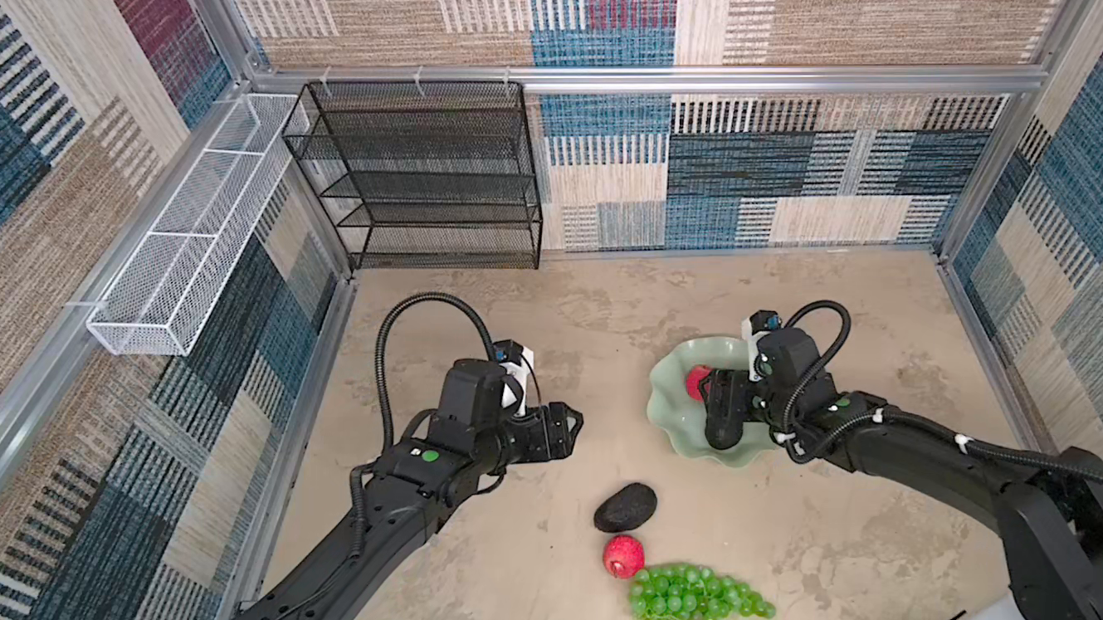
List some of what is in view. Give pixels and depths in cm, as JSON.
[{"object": "black wire shelf rack", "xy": [408, 175], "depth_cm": 112.2}, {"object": "white wire mesh basket", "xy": [163, 304], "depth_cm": 71.4}, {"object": "green grape bunch", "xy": [663, 594], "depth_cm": 80.2}]
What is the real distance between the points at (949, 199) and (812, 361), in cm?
68.8
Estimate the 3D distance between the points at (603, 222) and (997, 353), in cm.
75.6
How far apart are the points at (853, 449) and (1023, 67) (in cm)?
73.2
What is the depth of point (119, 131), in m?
0.721
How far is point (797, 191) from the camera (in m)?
1.180
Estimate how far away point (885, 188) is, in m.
1.174
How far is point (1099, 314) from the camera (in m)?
0.881
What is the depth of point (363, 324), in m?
1.139
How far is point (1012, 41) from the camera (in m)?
0.950
